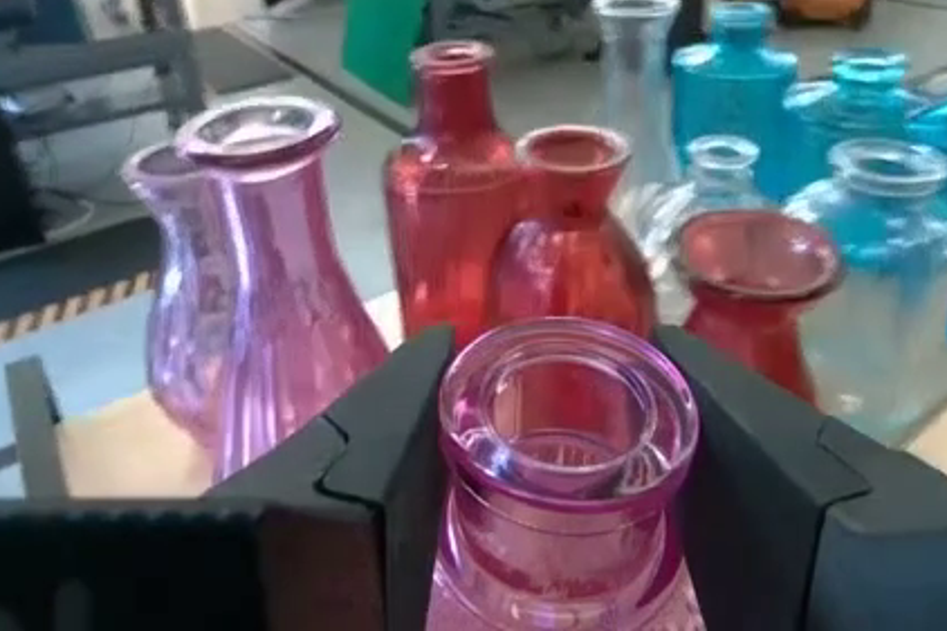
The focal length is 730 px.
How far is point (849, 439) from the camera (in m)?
0.07
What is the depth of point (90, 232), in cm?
252.5
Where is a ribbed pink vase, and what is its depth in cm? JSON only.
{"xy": [559, 560], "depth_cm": 8.2}
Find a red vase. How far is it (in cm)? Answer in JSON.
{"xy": [757, 259], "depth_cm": 18.8}
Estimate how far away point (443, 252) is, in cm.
26.5
